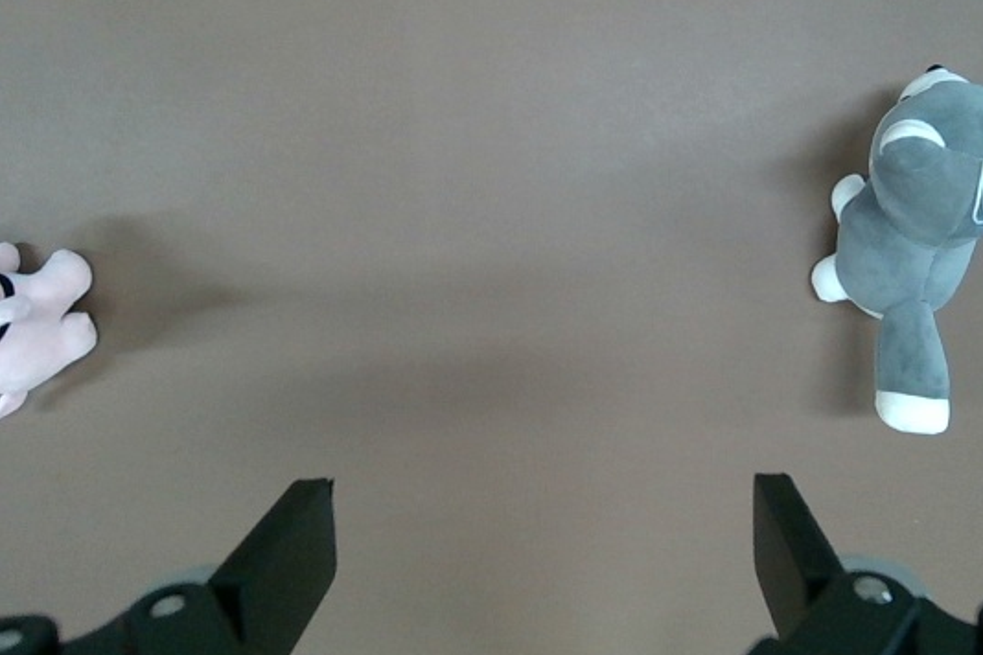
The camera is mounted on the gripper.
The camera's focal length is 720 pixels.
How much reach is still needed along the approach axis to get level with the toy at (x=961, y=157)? 12.5 inches
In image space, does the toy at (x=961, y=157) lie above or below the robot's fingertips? above
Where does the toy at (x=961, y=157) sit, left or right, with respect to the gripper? right
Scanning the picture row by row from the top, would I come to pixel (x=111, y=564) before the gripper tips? no
